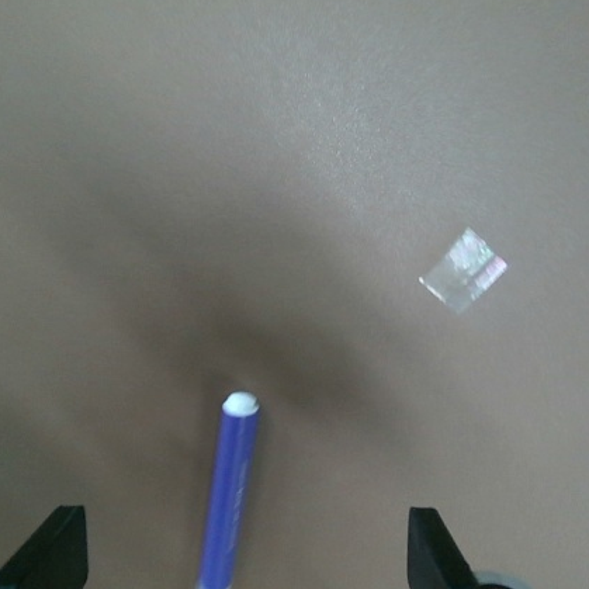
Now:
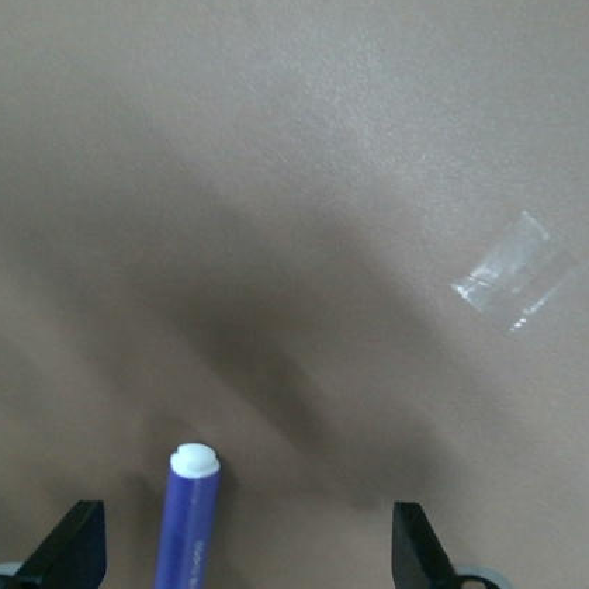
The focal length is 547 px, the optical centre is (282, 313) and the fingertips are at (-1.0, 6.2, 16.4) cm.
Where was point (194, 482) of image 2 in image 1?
[241, 420]
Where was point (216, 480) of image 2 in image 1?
[255, 419]
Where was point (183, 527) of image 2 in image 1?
[231, 461]
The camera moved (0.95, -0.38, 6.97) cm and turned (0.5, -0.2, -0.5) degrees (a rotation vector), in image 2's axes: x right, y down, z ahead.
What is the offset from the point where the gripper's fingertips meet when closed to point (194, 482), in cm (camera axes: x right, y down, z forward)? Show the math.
Match in image 1: (241, 420)
Lens distortion: small
With the camera's turn undone = (241, 420) rotated by (-0.5, 0.2, 0.5) degrees = (242, 425)
Shift in y = 425 - 482 = -57 px
Pixels from centre = 425 - 313 = 112 px
Depth = (focal length * move down - pixels from centre * move ahead) / shift = (547 * (-0.38) - 112 * 6.97) / (-57) = (-207.86 - 780.64) / (-57) = -988.5 / (-57) = 17.3 cm
Right of the camera = (x - centre x) * depth / focal length = (194 - 282) * 17.3 / 547 = -2.8 cm
Down from the camera = (y - centre y) * depth / focal length = (482 - 313) * 17.3 / 547 = 5.3 cm
From the fingertips = (right, down, depth) - fingertips = (-2.8, 5.3, 17.3) - (-1.0, 6.2, 16.4) = (-1.8, -0.9, 0.9) cm
Between the fingers? maybe
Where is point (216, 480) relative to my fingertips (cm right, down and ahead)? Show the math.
Match in image 1: (255, 419)
Lens distortion: small
With the camera's turn undone = (255, 419) rotated by (-0.5, 0.2, 0.5) degrees = (256, 424)
Shift in y = 424 - 480 = -56 px
Pixels from centre = 424 - 313 = 111 px
Depth = (focal length * move down - pixels from centre * move ahead) / shift = (547 * (-0.38) - 111 * 6.97) / (-56) = (-207.86 - 773.67) / (-56) = -981.53 / (-56) = 17.5 cm
Right of the camera = (x - centre x) * depth / focal length = (216 - 282) * 17.5 / 547 = -2.1 cm
Down from the camera = (y - centre y) * depth / focal length = (480 - 313) * 17.5 / 547 = 5.3 cm
From the fingertips = (right, down, depth) - fingertips = (-2.1, 5.3, 17.5) - (-1.0, 6.2, 16.4) = (-1.1, -0.9, 1.1) cm
Between the fingers? maybe
